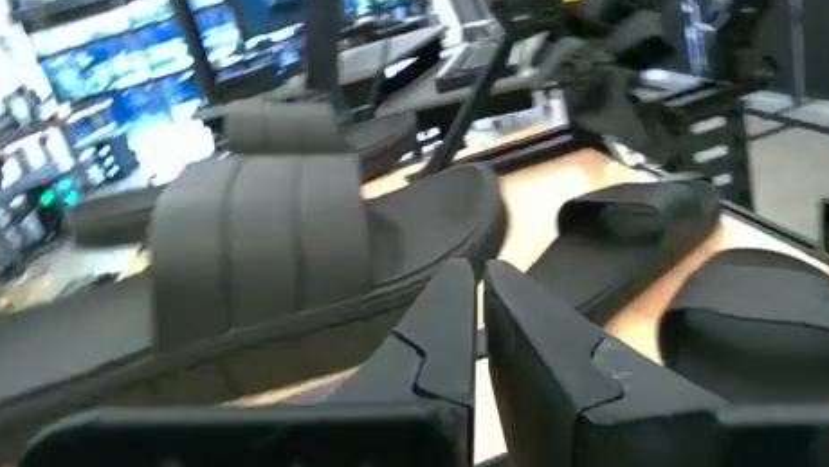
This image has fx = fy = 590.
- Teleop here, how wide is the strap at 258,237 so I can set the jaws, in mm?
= 87
